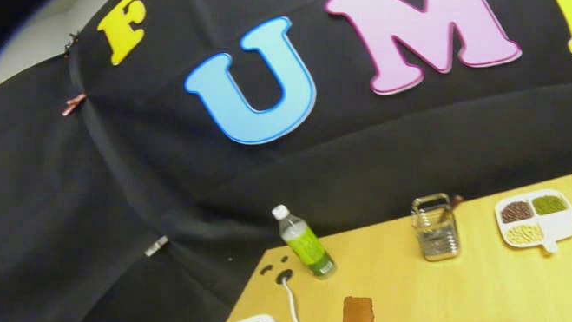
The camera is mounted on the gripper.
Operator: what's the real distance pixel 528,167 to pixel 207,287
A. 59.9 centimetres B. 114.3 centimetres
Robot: B
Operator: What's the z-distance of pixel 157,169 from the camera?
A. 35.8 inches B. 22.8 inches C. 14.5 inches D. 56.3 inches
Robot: A
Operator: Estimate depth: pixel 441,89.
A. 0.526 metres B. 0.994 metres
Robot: A
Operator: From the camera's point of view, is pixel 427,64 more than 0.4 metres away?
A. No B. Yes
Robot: B
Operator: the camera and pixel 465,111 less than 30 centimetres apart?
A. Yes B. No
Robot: B
